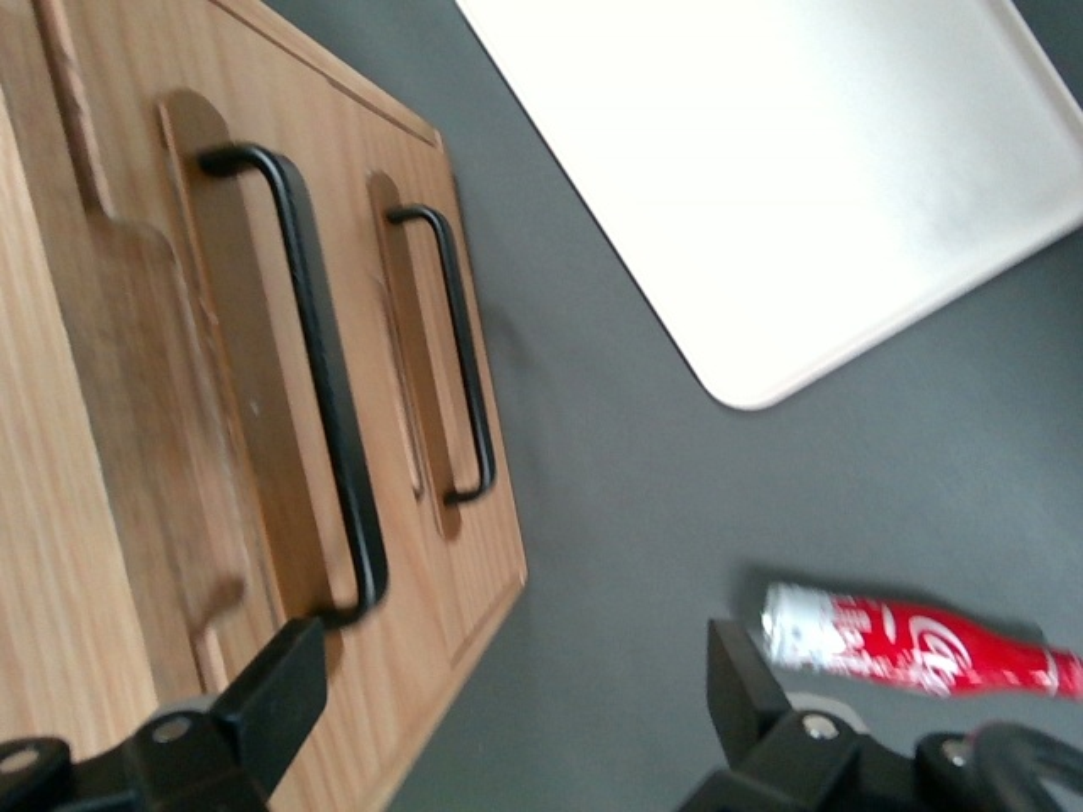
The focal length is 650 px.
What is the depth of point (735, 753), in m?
0.113
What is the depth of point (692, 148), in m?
0.434
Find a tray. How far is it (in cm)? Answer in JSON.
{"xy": [796, 153], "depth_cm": 42.2}
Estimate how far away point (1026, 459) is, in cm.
41.5
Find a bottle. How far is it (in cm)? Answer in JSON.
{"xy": [923, 645], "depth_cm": 41.7}
